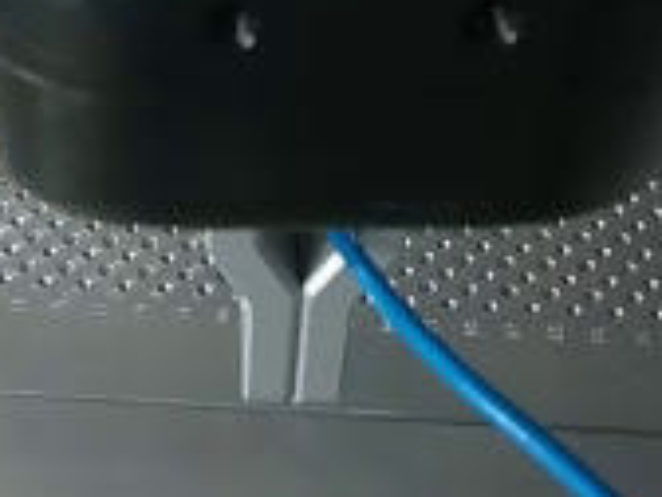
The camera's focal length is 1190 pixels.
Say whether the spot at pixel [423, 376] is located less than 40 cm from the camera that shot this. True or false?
false
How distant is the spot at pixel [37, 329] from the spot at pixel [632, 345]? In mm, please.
They're about 283 mm apart.
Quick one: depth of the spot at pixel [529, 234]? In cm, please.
Roughly 63.3 cm from the viewpoint.
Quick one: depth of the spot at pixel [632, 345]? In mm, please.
Looks like 588 mm.
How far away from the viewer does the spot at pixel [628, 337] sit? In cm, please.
The spot at pixel [628, 337] sits about 59.1 cm away.
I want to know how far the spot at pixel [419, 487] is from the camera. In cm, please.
I'd say 52.0 cm.
